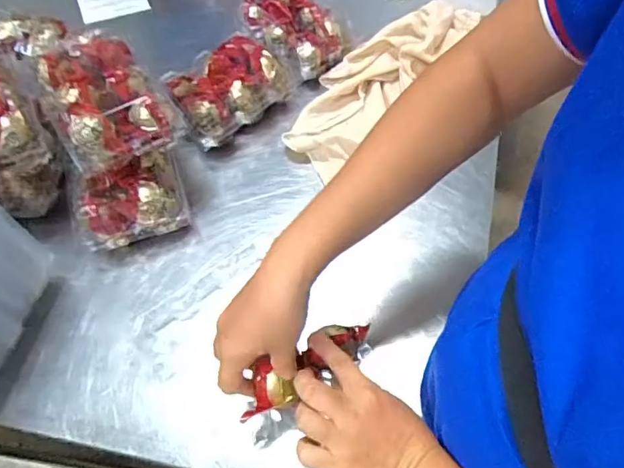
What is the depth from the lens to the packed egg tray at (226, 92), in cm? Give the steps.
Edges: (184, 118), (281, 62)
True size across the line of sight ≈ 15.1 cm
Size in pixels = √((281 − 184)² + (118 − 62)²) = 112 px
Focal length ≈ 480 px
Depth = focal length × true size ÷ size in pixels = 480 × 15.1 ÷ 112 = 64.7 cm
